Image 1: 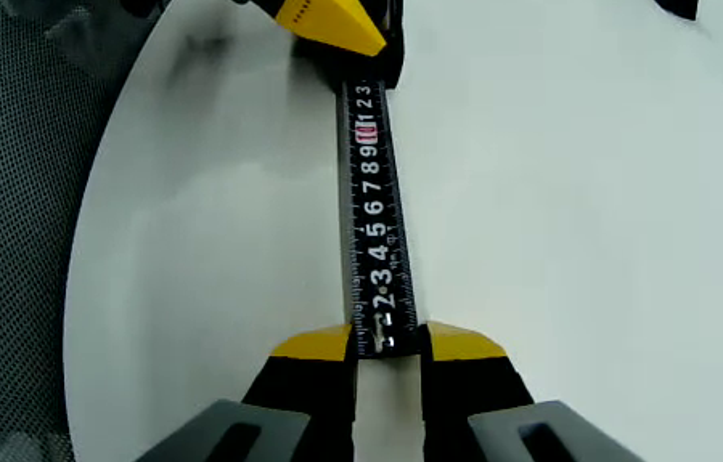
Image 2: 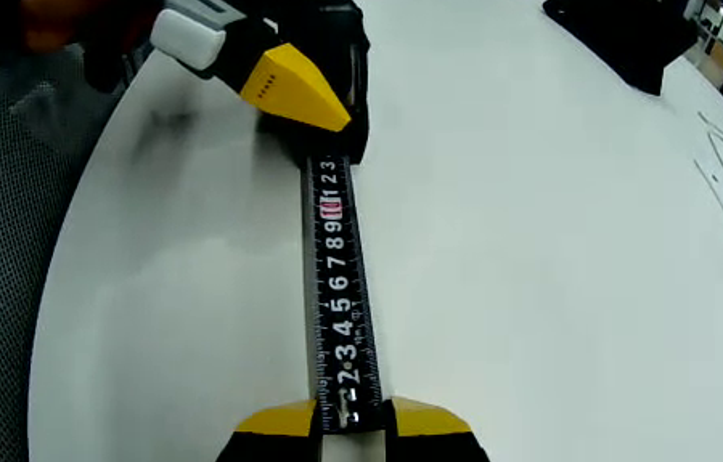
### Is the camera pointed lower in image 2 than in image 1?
No.

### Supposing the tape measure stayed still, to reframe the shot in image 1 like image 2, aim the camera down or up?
Up.

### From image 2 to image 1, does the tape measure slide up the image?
Yes.

